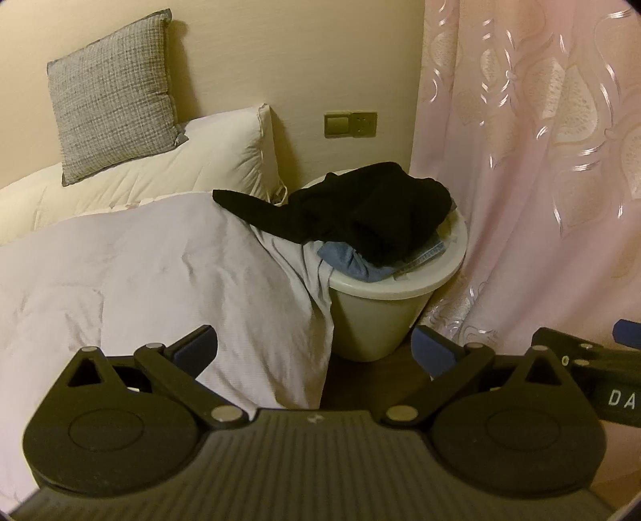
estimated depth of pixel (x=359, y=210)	52.4 cm.
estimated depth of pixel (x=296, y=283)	64.5 cm.
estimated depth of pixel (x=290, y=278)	64.4 cm.
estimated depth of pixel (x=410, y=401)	6.5 cm.
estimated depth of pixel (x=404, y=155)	98.7 cm.
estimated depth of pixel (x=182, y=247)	57.5 cm.
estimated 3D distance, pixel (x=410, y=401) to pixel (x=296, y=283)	58.4 cm.
